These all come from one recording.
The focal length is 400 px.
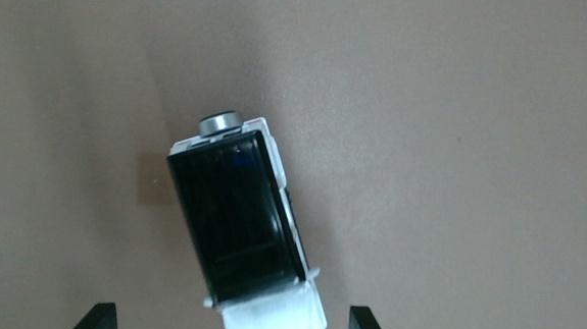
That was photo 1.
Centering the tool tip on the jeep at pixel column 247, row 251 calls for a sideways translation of 0.4 cm to the right.
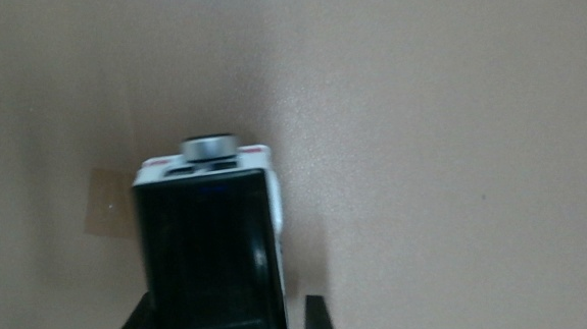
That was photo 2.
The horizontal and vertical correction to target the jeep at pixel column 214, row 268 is 0.5 cm to the left and 3.3 cm up.
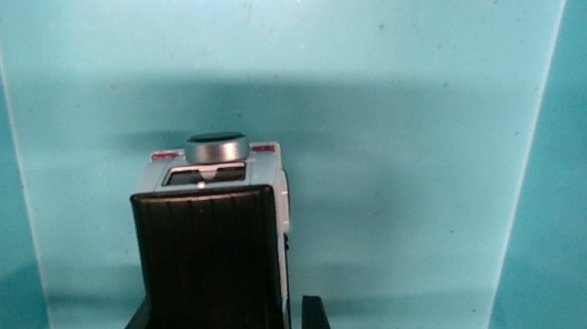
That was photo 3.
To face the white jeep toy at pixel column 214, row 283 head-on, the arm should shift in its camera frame up.
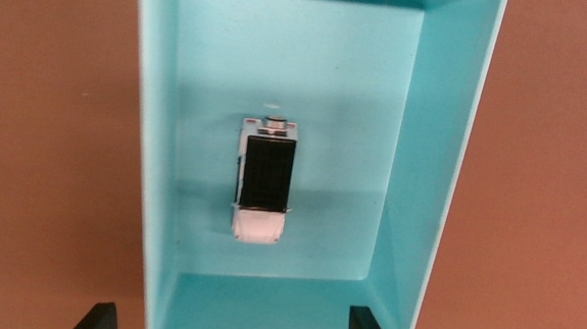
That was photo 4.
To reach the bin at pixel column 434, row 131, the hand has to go right.
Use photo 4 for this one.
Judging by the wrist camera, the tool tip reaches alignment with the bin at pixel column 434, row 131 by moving up.
